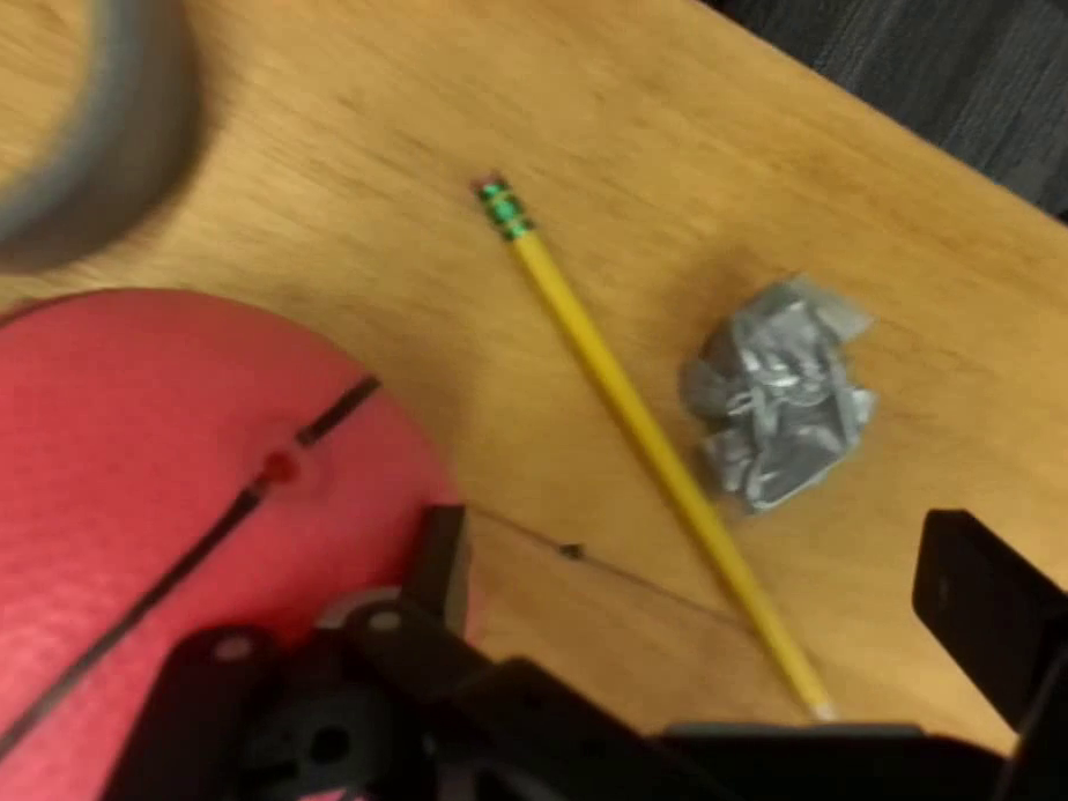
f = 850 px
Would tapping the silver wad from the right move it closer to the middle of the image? Yes
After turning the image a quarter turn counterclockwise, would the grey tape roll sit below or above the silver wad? Below
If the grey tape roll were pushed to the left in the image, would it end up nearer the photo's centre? No
